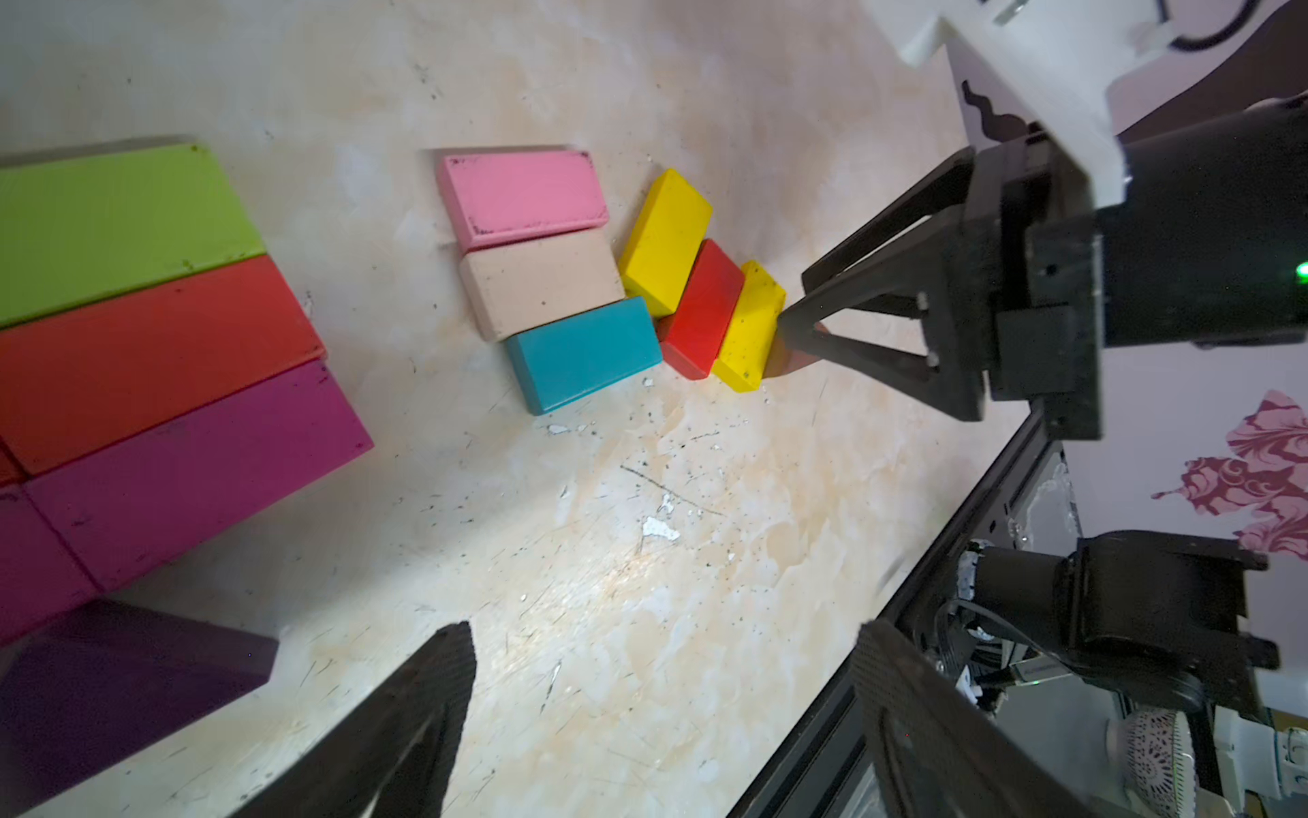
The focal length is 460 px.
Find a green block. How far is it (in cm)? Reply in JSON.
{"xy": [116, 223], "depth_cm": 11.0}
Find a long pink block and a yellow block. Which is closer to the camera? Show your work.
Long pink block: pixel (133, 504), depth ~ 10.8 cm
Yellow block: pixel (656, 262), depth ~ 20.6 cm
Compare the depths: 10.8 < 20.6
Closer to the camera: long pink block
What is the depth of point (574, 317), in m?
0.181
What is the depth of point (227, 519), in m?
0.117
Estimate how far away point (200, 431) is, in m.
0.115
